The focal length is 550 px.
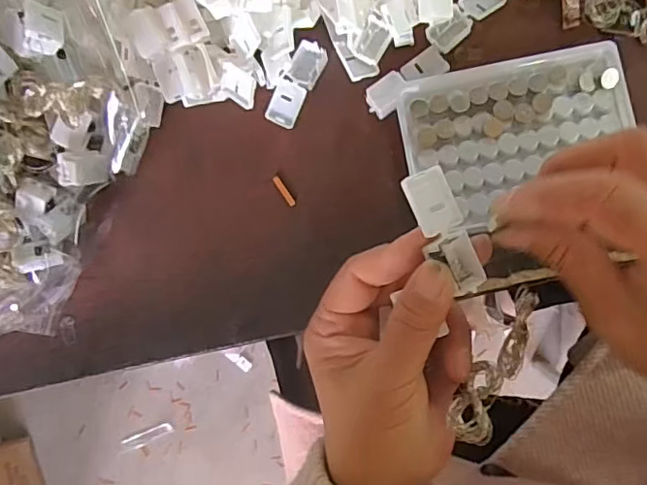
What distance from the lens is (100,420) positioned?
1.12 meters

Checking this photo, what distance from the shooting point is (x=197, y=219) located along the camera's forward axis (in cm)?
36.1

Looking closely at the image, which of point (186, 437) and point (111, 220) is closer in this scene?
point (111, 220)

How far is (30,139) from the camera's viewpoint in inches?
13.28

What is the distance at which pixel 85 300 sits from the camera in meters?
0.37

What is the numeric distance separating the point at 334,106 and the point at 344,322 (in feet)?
0.52

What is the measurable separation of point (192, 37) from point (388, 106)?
125 millimetres

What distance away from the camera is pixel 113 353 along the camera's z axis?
358mm

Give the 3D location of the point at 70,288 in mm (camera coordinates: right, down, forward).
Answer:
(-163, 30, 362)

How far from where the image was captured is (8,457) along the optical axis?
1045 millimetres

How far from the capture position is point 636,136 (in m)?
0.20

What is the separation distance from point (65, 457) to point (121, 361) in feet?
2.98

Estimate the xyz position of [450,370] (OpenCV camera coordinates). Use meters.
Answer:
(0.058, 0.058, 0.248)

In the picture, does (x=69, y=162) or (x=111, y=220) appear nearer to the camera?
(x=69, y=162)

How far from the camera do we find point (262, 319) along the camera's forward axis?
34.6 cm

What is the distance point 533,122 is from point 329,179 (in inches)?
5.03

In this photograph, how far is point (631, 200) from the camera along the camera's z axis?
17.7cm

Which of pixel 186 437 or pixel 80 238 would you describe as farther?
pixel 186 437

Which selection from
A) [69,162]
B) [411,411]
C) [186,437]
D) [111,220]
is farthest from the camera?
[186,437]

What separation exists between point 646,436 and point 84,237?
395 mm

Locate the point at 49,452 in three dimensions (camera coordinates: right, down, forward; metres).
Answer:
(-0.537, 0.413, 1.107)

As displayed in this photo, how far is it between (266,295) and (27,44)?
0.633 feet

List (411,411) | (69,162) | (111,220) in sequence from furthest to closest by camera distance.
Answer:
(111,220) > (69,162) > (411,411)
